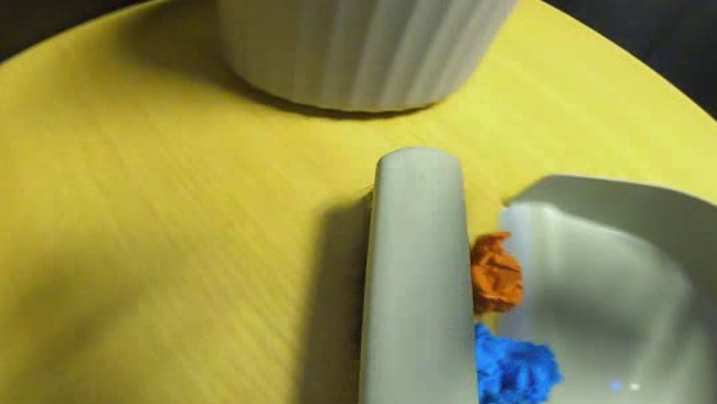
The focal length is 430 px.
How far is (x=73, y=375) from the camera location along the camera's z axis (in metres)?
0.146

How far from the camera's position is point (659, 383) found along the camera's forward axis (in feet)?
0.456

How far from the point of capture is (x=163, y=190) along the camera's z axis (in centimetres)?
20.7

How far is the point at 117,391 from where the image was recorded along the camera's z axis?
0.146m

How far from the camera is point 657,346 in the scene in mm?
148

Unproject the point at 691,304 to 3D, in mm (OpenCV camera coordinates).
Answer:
(159, 47, 154)

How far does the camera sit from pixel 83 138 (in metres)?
0.230

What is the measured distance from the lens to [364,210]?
0.691 feet

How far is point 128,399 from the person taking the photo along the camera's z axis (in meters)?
0.145

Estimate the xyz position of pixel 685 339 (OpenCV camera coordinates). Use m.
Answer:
(0.153, 0.065, 0.147)

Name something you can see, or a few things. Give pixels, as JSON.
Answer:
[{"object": "worktop", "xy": [96, 312]}]
